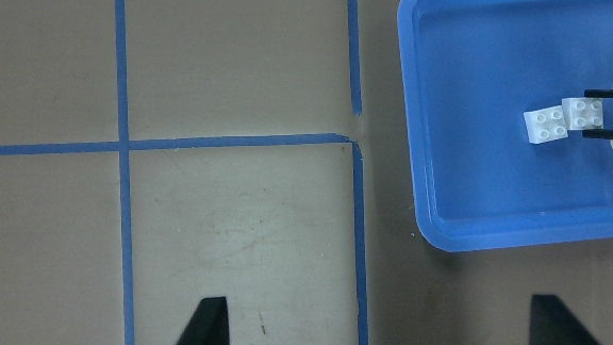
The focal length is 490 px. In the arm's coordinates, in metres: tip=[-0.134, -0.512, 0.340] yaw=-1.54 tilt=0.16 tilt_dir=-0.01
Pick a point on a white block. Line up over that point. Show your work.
White block: at (545, 122)
Going straight down, the gripper lands at: (356, 195)
Error right in the image ≈ 0.187 m
Error up in the image ≈ 0.070 m
Image right, in the arm's axes = (cos(yaw), sin(yaw)) = (cos(-1.54), sin(-1.54)) = (0.031, -1.000)
Image up, in the arm's axes = (-sin(yaw), cos(yaw)) = (1.000, 0.031)
Move = error right × image right + error up × image up = 0.187 × (0.031, -1.000) + 0.070 × (1.000, 0.031) = (0.076, -0.185) m
Goal = tip + move = (-0.134, -0.512) + (0.076, -0.185) = (-0.058, -0.697) m
Length of the move = √(0.076² + (-0.185)²) = 0.200 m
Lined up before the move (within 0.02 m)? 0.200 ≥ 0.02, so no
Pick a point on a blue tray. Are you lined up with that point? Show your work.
Blue tray: at (500, 45)
Going straight down, the gripper lands at: (356, 195)
Error right in the image ≈ 0.152 m
Error up in the image ≈ 0.151 m
Image right, in the arm's axes = (cos(yaw), sin(yaw)) = (cos(-1.54), sin(-1.54)) = (0.031, -1.000)
Image up, in the arm's axes = (-sin(yaw), cos(yaw)) = (1.000, 0.031)
Move = error right × image right + error up × image up = 0.152 × (0.031, -1.000) + 0.151 × (1.000, 0.031) = (0.156, -0.147) m
Goal = tip + move = (-0.134, -0.512) + (0.156, -0.147) = (0.022, -0.659) m
Length of the move = √(0.156² + (-0.147)²) = 0.214 m
Lined up (within 0.02 m)? 0.214 ≥ 0.02, so no
